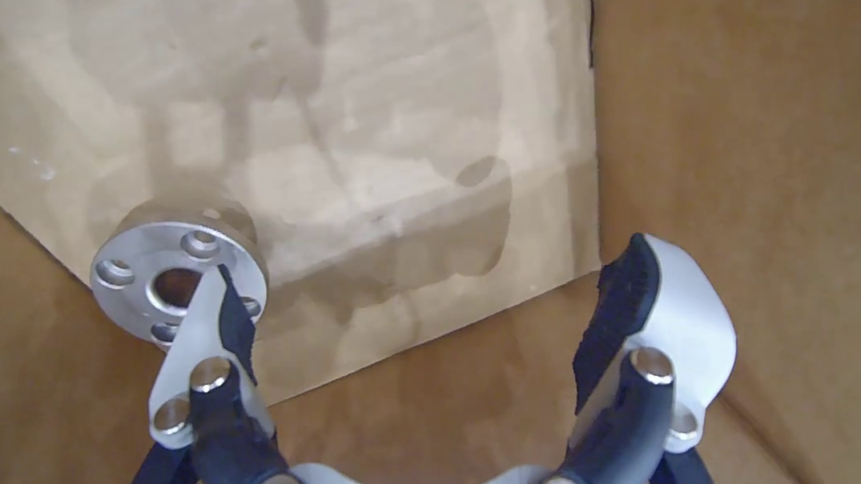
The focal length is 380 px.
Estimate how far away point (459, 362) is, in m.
0.200
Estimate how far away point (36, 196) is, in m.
0.122
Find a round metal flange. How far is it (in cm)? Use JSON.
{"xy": [146, 274], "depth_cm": 13.5}
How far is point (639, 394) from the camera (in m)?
0.066
